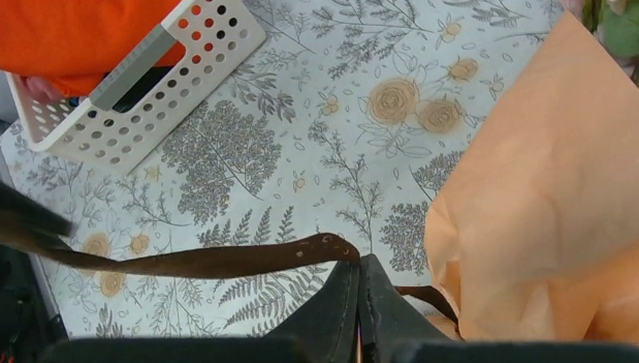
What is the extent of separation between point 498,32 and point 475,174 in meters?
0.163

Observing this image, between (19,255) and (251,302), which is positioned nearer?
(251,302)

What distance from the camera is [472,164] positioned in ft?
0.688

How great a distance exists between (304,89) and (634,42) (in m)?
0.240

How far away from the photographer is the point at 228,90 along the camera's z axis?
421 millimetres

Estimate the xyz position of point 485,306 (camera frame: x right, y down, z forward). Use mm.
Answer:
(70, 52, 178)

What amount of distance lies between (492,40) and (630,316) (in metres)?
0.206

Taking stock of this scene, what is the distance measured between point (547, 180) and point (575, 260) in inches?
1.43

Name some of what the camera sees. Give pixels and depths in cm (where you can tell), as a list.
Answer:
- ribbon (221, 260)
- white basket (199, 54): 39.1 cm

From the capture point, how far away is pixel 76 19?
38.5cm

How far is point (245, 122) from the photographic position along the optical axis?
1.301 ft

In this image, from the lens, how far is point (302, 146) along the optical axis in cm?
35.8

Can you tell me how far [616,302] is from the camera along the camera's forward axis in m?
0.197

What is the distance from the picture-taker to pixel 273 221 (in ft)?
1.131

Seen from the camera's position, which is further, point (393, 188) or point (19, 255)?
point (19, 255)

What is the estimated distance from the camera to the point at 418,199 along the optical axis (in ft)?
0.972

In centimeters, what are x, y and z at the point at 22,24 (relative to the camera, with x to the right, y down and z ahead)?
(-23.4, -12.3, 38.3)

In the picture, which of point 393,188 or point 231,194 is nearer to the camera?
point 393,188
